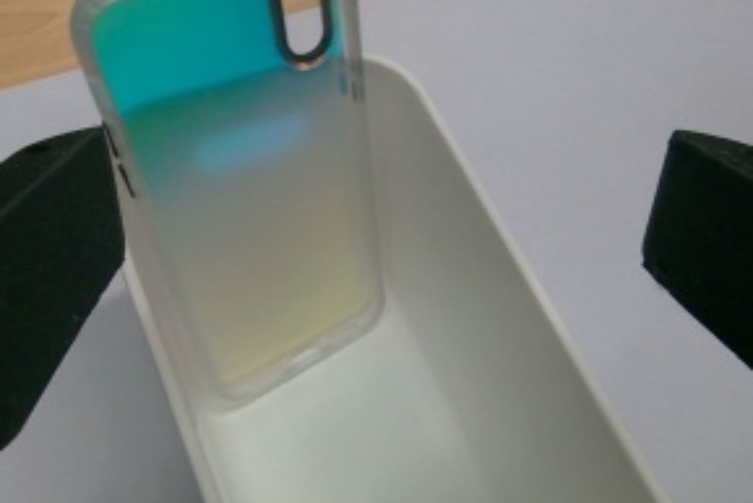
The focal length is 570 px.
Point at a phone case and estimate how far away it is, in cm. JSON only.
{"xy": [233, 110], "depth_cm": 16.4}
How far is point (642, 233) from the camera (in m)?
0.276
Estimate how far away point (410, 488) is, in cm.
20.6
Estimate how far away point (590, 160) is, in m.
0.293
